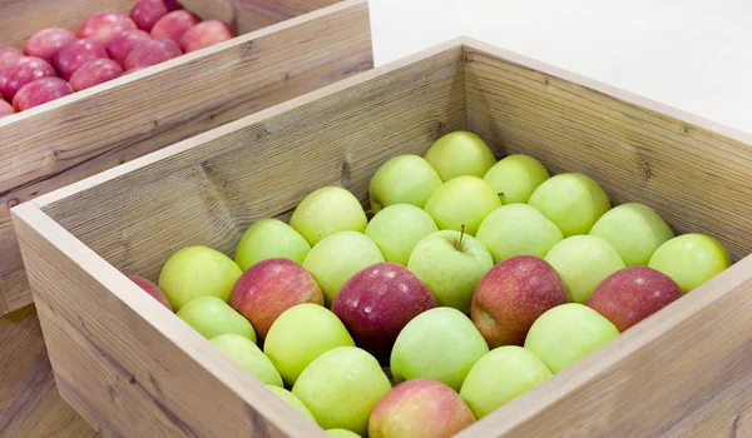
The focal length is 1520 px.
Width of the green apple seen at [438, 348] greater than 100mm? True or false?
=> false
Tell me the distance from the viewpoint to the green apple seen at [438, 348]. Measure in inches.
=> 46in
